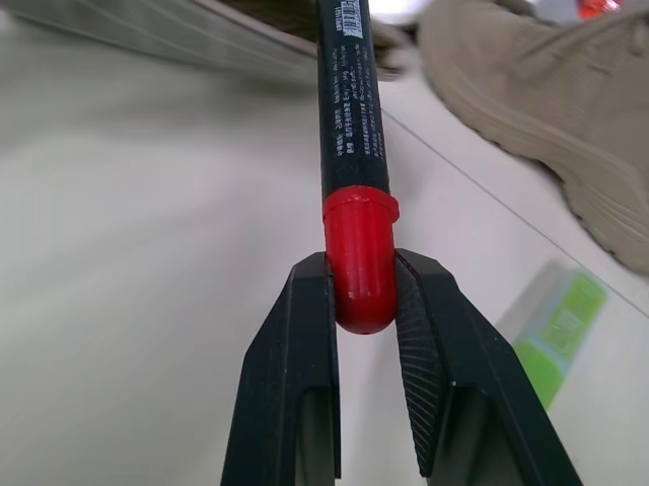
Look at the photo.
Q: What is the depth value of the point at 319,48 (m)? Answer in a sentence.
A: Looking through the camera, the point at 319,48 is about 0.120 m away.
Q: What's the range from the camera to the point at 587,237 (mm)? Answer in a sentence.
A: The camera is separated from the point at 587,237 by 270 mm.
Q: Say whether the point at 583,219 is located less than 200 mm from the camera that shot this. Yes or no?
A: No
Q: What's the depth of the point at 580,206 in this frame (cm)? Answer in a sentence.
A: The point at 580,206 has a depth from the camera of 26.0 cm.
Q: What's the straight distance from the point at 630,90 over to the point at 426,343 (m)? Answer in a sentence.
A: The actual distance between the point at 630,90 and the point at 426,343 is close to 0.243 m.
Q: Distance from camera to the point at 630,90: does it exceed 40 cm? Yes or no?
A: No
